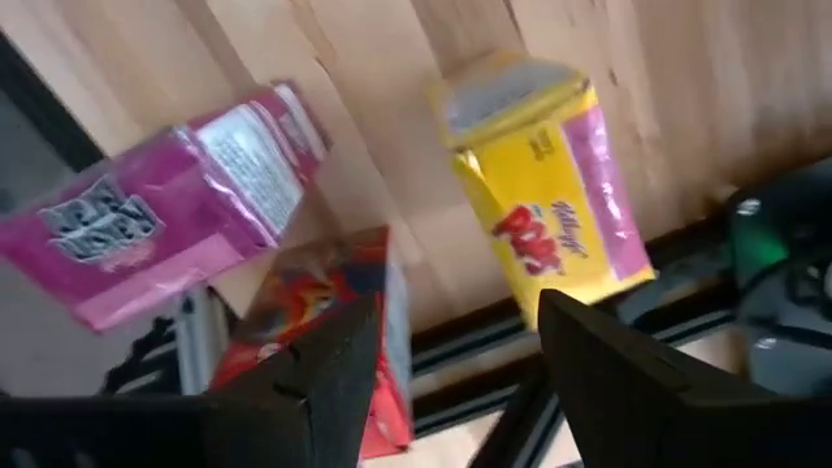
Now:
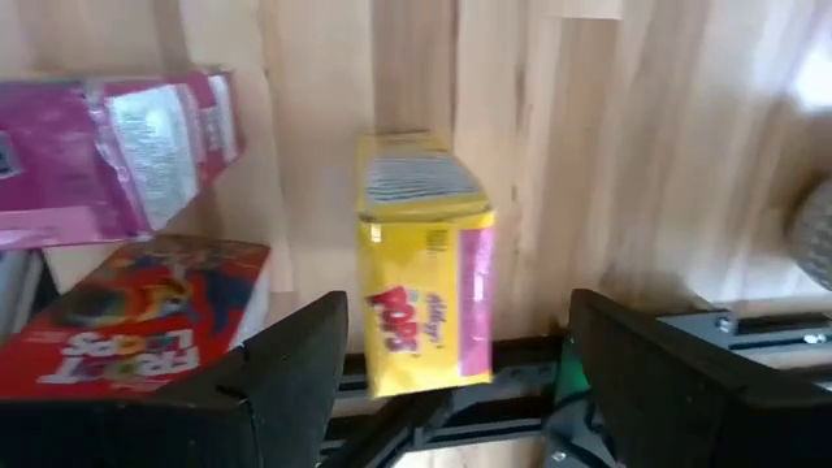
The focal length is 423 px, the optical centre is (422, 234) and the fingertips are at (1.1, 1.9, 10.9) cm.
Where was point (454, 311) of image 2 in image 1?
[586, 212]
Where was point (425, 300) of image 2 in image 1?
[551, 211]
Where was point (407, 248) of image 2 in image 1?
[511, 164]
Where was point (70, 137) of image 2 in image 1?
[183, 177]
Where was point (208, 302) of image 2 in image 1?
[352, 291]
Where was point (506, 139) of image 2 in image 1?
[582, 19]
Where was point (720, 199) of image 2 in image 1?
out of view
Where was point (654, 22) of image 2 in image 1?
out of view
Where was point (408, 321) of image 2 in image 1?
[541, 240]
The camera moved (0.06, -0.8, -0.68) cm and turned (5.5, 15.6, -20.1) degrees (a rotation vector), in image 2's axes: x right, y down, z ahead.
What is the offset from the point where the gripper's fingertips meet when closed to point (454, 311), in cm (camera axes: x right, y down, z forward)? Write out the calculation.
Match in image 1: (586, 212)
Lens distortion: small
With the camera's turn undone = (586, 212) rotated by (-5.5, -15.6, 20.1) degrees = (457, 287)
Parallax in y = 287 - 311 = -24 px
Pixels from centre = 287 - 234 = 53 px
Depth = (focal length * move down - pixels from centre * move ahead) / parallax = (423 * (-0.8) - 53 * (-0.68)) / (-24) = (-338.4 - (-36.04)) / (-24) = -302.36 / (-24) = 12.6 cm
Right of the camera = (x - centre x) * depth / focal length = (454 - 422) * 12.6 / 423 = 1.0 cm
Down from the camera = (y - centre y) * depth / focal length = (311 - 234) * 12.6 / 423 = 2.3 cm
From the fingertips = (right, down, depth) - fingertips = (1.0, 2.3, 12.6) - (1.1, 1.9, 10.9) = (-0.1, 0.4, 1.7) cm
Between the fingers? maybe
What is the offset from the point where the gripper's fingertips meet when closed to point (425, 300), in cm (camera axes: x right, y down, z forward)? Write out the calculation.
Match in image 1: (551, 211)
Lens distortion: small
With the camera's turn undone = (551, 211) rotated by (-5.5, -15.6, 20.1) degrees = (428, 275)
Parallax in y = 275 - 300 = -25 px
Pixels from centre = 275 - 234 = 41 px
Depth = (focal length * move down - pixels from centre * move ahead) / parallax = (423 * (-0.8) - 41 * (-0.68)) / (-25) = (-338.4 - (-27.88)) / (-25) = -310.52 / (-25) = 12.4 cm
Right of the camera = (x - centre x) * depth / focal length = (425 - 422) * 12.4 / 423 = 0.1 cm
Down from the camera = (y - centre y) * depth / focal length = (300 - 234) * 12.4 / 423 = 1.9 cm
From the fingertips = (right, down, depth) - fingertips = (0.1, 1.9, 12.4) - (1.1, 1.9, 10.9) = (-1.0, 0.0, 1.5) cm
Between the fingers? maybe
